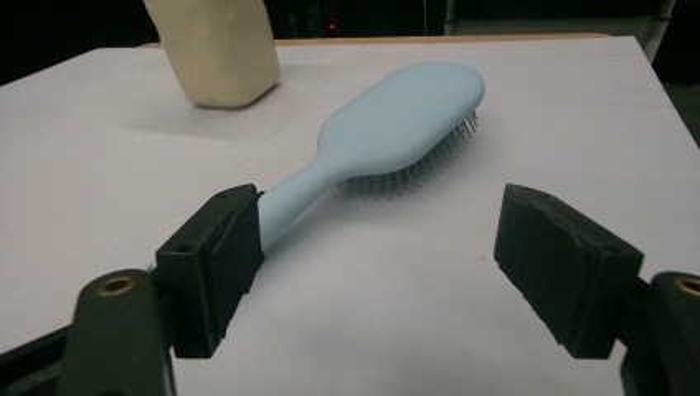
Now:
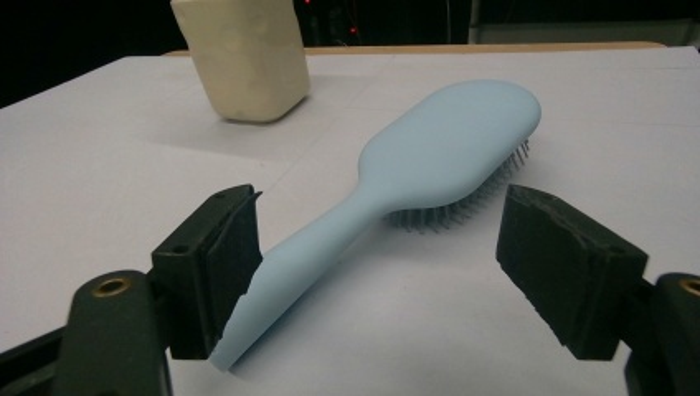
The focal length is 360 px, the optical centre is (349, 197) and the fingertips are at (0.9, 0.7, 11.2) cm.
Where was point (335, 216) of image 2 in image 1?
[293, 182]
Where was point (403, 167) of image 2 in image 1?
[356, 138]
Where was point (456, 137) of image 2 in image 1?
[405, 111]
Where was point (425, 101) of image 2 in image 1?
[381, 81]
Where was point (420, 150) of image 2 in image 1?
[372, 123]
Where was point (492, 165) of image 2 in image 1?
[438, 136]
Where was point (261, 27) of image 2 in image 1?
[229, 13]
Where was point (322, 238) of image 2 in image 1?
[280, 201]
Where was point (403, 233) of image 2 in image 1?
[359, 200]
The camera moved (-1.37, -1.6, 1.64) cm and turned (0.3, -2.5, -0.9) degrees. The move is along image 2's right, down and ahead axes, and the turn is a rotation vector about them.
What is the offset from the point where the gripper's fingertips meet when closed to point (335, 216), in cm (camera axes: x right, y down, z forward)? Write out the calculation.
Same point in image 1: (293, 182)
Lens distortion: small
With the camera's turn undone = (293, 182) rotated by (-0.3, 2.5, 0.9) degrees = (309, 183)
Shift in y = 183 − 216 = -33 px
Pixels from centre = 183 − 197 = -14 px
Depth = (focal length × move down − pixels from centre × move ahead) ÷ shift = (360 × (-1.6) − (-14) × 1.64) ÷ (-33) = (-576 − (-22.96)) ÷ (-33) = -553.04 ÷ (-33) = 16.8 cm
Right of the camera = (x − centre x) × depth ÷ focal length = (335 − 349) × 16.8 ÷ 360 = -0.7 cm
Down from the camera = (y − centre y) × depth ÷ focal length = (216 − 197) × 16.8 ÷ 360 = 0.9 cm
From the fingertips = (right, down, depth) − fingertips = (-0.7, 0.9, 16.8) − (0.9, 0.7, 11.2) = (-1.6, 0.2, 5.6) cm
Between the fingers? no
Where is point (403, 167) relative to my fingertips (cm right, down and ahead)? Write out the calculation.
Same point in image 1: (356, 138)
Lens distortion: small
With the camera's turn undone = (356, 138) rotated by (-0.3, 2.5, 0.9) degrees = (373, 140)
Shift in x = 373 − 403 = -30 px
Pixels from centre = 373 − 349 = 24 px
Depth = (focal length × move right − pixels from centre × move ahead) ÷ shift = (360 × (-1.37) − 24 × 1.64) ÷ (-30) = (-493.2 − 39.36) ÷ (-30) = -532.56 ÷ (-30) = 17.8 cm
Right of the camera = (x − centre x) × depth ÷ focal length = (403 − 349) × 17.8 ÷ 360 = 2.7 cm
Down from the camera = (y − centre y) × depth ÷ focal length = (167 − 197) × 17.8 ÷ 360 = -1.5 cm
From the fingertips = (right, down, depth) − fingertips = (2.7, -1.5, 17.8) − (0.9, 0.7, 11.2) = (1.8, -2.2, 6.6) cm
Between the fingers? no
